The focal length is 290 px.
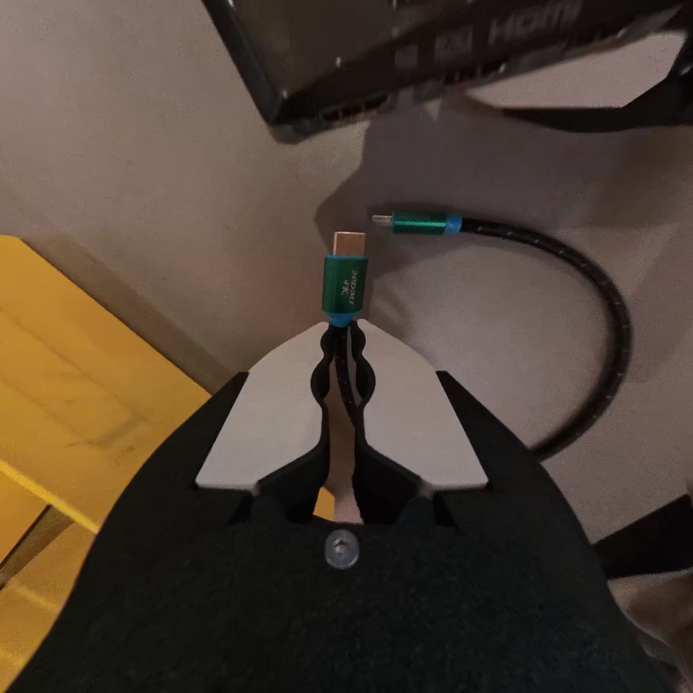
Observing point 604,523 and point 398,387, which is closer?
point 398,387

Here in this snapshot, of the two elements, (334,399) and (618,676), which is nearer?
(618,676)

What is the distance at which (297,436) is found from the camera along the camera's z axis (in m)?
0.073

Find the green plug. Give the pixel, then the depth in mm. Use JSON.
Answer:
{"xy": [345, 285], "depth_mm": 127}

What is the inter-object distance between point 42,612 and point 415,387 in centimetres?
30.3

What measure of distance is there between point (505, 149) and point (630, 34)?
8.2cm

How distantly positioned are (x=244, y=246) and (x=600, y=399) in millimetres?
225

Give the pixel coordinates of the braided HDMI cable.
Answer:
(344, 369)

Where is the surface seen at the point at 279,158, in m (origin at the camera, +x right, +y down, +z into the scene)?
(-0.035, -0.098, 0.151)

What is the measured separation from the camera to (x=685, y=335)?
6.09 inches

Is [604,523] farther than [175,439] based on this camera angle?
Yes

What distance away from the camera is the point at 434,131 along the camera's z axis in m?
0.140

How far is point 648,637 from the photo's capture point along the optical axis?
0.305m

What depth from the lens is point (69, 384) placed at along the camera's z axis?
130mm

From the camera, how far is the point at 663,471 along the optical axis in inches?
7.15

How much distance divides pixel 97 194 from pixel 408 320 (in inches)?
7.64

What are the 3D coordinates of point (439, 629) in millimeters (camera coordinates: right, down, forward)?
(13, 40, 41)

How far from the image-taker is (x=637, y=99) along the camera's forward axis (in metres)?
0.092

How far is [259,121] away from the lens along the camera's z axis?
14.7 centimetres

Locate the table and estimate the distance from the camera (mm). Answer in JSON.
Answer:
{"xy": [150, 187], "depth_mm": 163}
